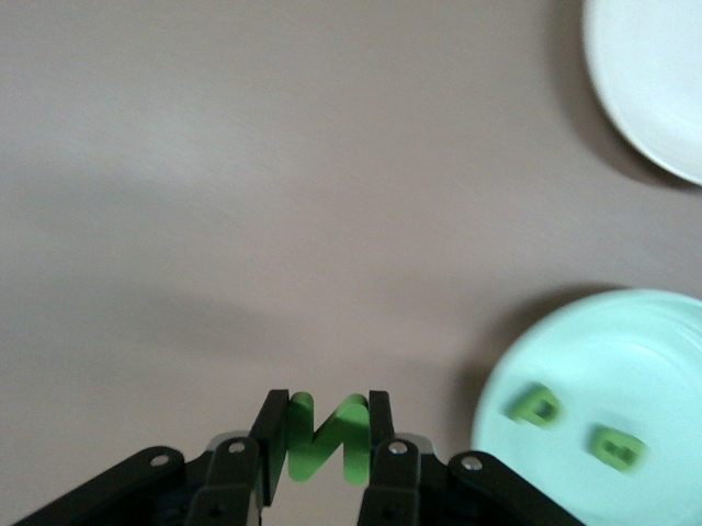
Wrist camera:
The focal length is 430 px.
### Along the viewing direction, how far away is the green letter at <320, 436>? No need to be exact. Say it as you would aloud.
One hundred fifty millimetres

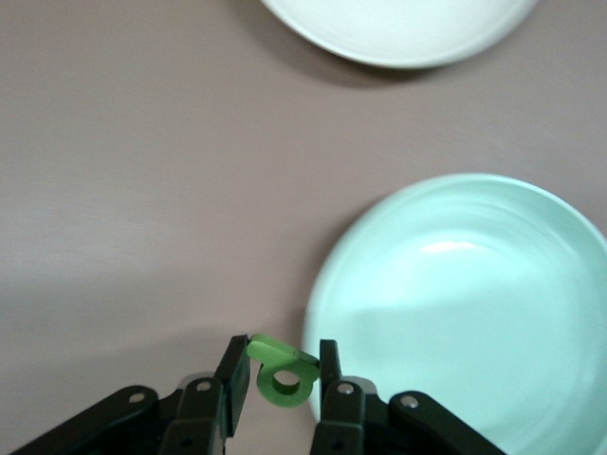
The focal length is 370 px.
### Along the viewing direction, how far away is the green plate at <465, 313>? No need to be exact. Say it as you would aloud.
Two hundred thirty-one millimetres

